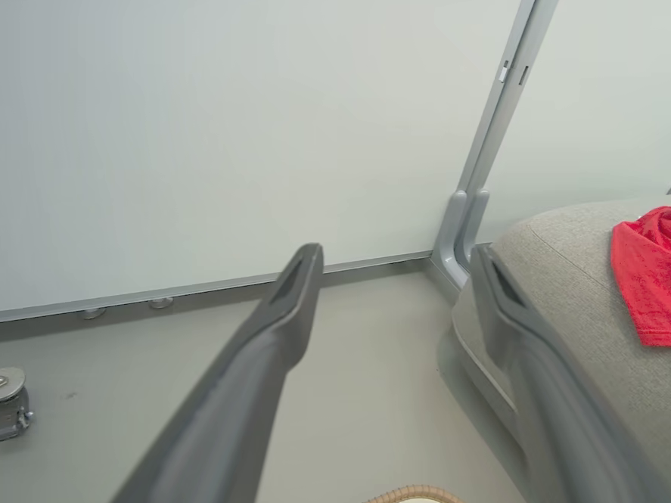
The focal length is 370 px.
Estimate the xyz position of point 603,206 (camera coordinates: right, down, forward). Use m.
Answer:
(0.393, -0.066, 0.497)

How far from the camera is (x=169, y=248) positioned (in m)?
0.560

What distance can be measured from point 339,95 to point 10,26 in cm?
34.3

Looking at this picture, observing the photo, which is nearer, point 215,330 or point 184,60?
point 184,60

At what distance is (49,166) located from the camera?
43.9 centimetres

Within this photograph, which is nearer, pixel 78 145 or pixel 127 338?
pixel 78 145

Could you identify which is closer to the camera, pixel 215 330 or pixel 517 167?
pixel 215 330

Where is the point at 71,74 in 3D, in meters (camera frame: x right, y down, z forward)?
(-0.265, -0.178, 0.393)

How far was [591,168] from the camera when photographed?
0.836m

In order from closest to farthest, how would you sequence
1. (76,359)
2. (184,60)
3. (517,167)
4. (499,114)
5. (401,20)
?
(184,60) → (401,20) → (76,359) → (499,114) → (517,167)

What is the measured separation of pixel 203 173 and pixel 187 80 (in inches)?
4.66

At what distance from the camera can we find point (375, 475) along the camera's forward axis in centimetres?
48.6

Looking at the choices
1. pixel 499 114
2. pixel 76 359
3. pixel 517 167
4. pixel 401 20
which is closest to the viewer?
pixel 401 20

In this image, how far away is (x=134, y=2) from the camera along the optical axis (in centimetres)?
37.4

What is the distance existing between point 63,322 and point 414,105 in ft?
2.070

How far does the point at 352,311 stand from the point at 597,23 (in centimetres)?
69.2

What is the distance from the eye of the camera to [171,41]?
1.333 feet

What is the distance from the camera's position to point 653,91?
0.745 m

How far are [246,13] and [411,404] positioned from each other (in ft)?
1.866

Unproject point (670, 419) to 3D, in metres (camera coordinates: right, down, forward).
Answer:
(0.308, 0.157, 0.303)

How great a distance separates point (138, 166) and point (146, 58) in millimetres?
127

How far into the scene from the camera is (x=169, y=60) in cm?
41.6

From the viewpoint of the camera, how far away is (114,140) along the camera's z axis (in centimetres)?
44.7
